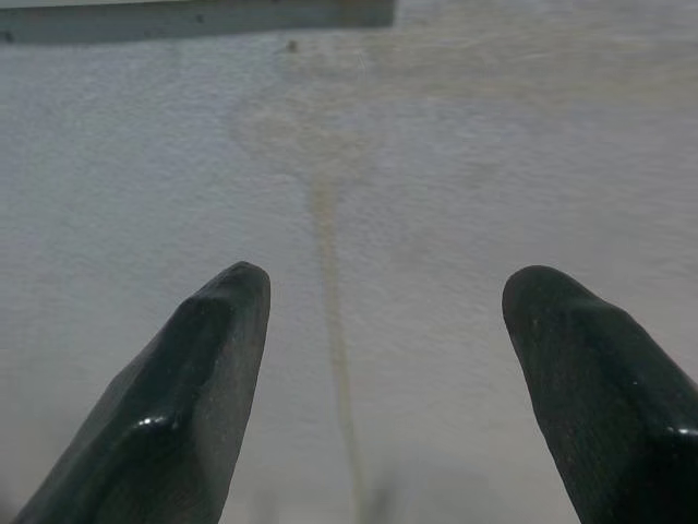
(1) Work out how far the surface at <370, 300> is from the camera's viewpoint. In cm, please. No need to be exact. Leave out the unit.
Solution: 20
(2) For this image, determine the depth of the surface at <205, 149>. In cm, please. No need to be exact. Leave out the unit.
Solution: 17
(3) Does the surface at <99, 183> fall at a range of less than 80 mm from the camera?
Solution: No
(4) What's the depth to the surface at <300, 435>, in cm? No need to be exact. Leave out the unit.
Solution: 26
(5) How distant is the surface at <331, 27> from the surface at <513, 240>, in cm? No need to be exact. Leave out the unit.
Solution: 10
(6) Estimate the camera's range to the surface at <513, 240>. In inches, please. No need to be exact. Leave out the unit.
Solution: 7
